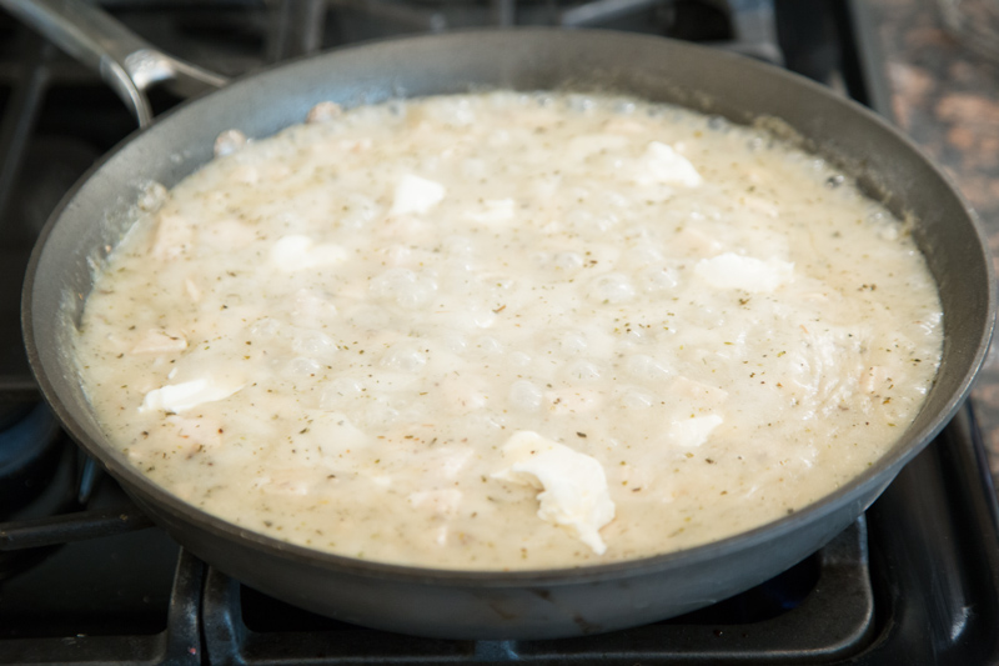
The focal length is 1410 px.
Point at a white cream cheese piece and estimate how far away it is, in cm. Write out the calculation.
Location: (561, 485)
Endpoints: (512, 436), (606, 545)
Size in the image = √((606 - 512)² + (545 - 436)²) = 144 px
Physical size ≈ 4.2 cm
Depth = focal length × physical size / size in the image = 1410 × 4.2 / 144 = 41.1 cm
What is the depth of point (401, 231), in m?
0.523
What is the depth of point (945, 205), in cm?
48.8
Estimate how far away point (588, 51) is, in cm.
59.6
